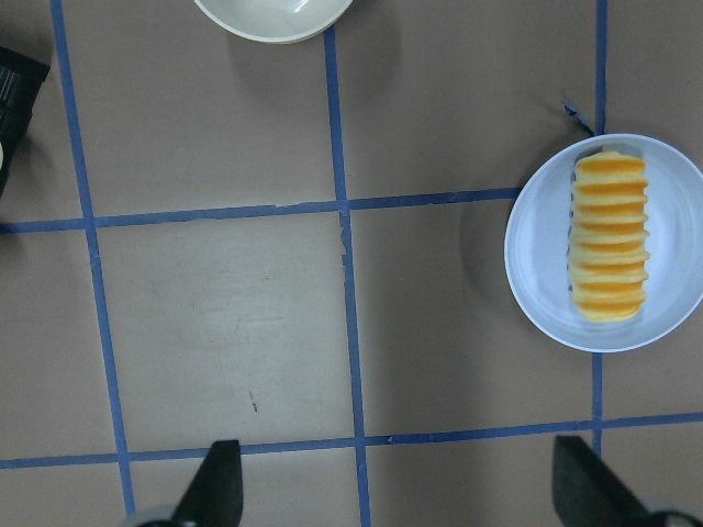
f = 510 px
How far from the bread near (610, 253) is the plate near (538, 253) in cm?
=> About 6.3 cm.
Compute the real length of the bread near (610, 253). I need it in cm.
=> About 15.4 cm.
